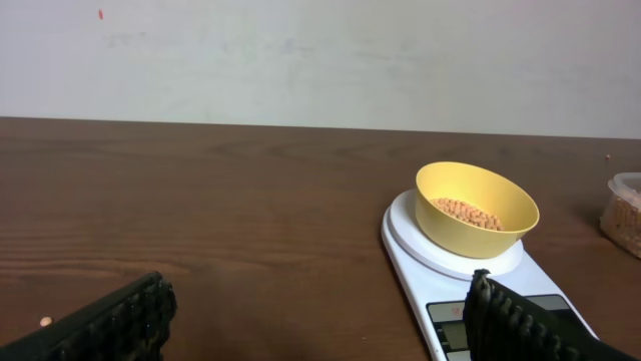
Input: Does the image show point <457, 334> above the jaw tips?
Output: No.
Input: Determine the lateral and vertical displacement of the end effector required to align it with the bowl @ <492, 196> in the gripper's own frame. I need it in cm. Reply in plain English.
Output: Move the gripper 19.1 cm right and 10.4 cm down.
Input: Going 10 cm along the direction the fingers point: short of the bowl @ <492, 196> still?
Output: Yes
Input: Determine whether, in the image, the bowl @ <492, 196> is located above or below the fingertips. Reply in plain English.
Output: In the image, the bowl @ <492, 196> is above the fingertips.
